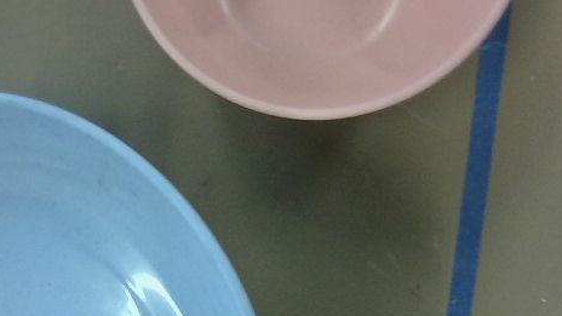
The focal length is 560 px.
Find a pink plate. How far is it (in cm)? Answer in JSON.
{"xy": [294, 29], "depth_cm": 22.9}
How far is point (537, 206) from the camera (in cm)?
23.4
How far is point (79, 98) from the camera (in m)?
0.251
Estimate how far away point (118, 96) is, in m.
0.250
